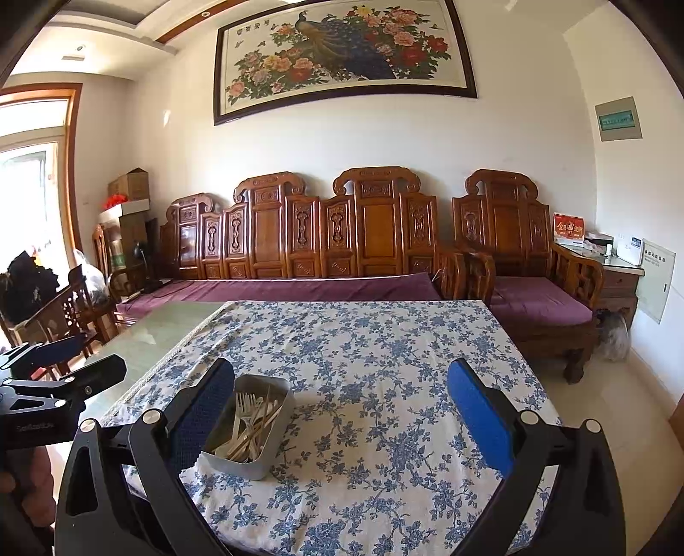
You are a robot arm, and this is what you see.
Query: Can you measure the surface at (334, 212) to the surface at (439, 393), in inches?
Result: about 50.6 inches
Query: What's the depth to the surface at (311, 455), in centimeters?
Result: about 37.0 centimeters
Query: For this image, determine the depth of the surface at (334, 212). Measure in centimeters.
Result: about 155.0 centimeters
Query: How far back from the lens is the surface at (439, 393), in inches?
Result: about 18.9 inches
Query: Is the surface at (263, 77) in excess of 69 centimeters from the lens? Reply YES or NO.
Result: YES
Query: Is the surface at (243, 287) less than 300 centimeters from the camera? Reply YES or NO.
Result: YES
